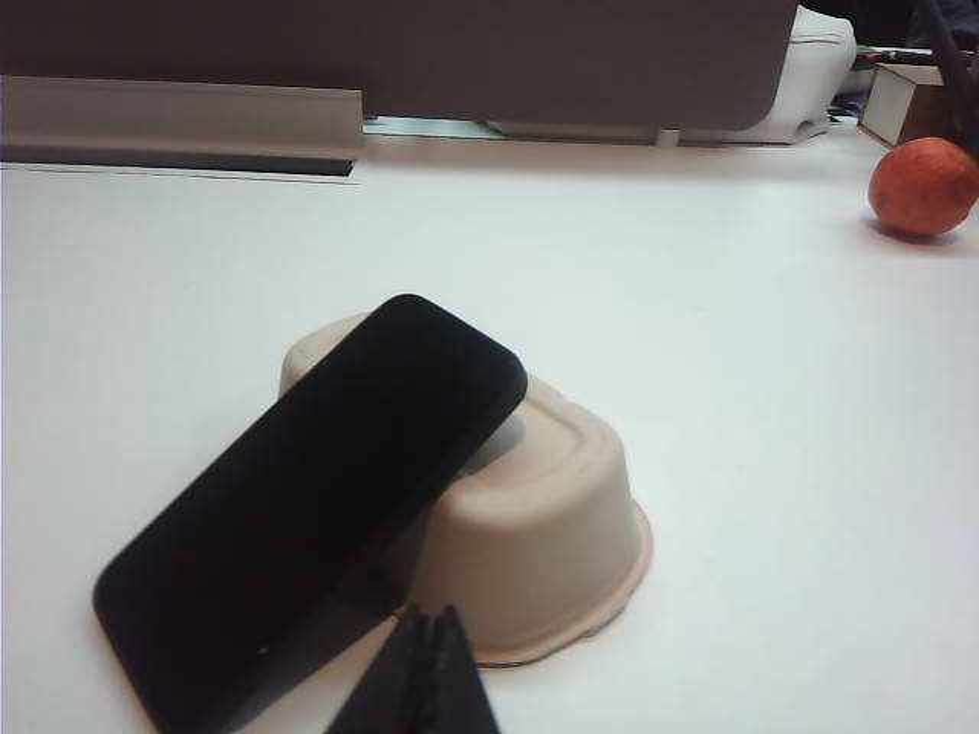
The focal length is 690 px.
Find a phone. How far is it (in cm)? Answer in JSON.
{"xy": [314, 513], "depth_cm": 23.5}
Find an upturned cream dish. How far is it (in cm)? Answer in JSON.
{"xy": [542, 535], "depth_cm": 23.2}
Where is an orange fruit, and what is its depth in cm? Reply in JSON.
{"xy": [924, 185], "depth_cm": 54.3}
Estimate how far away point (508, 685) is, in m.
0.23
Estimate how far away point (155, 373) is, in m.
0.37
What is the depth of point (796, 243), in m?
0.56
